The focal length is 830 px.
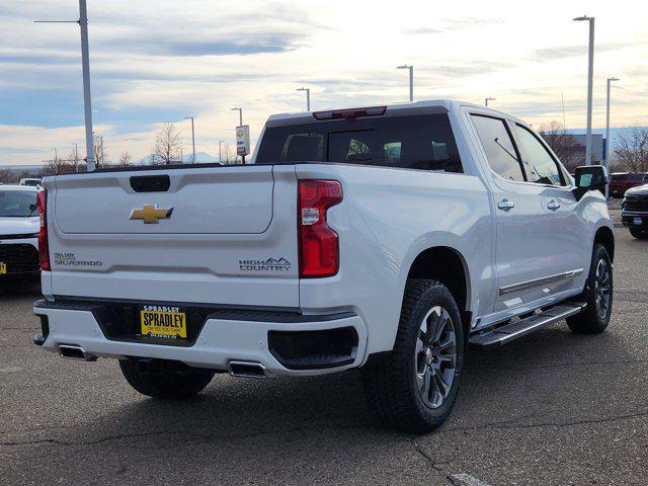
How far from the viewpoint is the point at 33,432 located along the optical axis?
15.9 feet

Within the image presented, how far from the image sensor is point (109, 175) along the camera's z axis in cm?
447

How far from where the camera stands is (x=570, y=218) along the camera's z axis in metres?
6.87

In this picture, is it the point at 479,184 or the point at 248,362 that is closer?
the point at 248,362

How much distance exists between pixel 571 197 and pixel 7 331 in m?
5.60

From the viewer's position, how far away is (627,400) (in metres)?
5.30

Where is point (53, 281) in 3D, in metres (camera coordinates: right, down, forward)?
(-1.54, 0.22, 4.74)

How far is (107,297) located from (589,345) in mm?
4382

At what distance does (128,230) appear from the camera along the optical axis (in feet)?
14.5

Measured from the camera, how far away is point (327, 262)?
3.95 metres

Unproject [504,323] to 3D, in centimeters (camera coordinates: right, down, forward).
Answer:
(135, 60, 620)

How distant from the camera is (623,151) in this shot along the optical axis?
69.8 meters

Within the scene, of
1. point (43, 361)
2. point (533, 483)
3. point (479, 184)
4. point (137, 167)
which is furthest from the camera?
point (43, 361)

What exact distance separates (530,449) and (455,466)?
19.1 inches

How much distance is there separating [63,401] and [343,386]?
6.21ft

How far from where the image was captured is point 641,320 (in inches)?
326

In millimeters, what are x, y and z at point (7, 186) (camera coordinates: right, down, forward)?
(-4866, -864, 12797)

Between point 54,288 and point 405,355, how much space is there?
202cm

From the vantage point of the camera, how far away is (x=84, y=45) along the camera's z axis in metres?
20.6

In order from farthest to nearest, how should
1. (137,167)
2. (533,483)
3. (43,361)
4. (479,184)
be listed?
(43,361), (479,184), (137,167), (533,483)

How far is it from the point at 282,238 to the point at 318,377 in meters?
2.34

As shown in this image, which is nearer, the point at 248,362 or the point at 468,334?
the point at 248,362
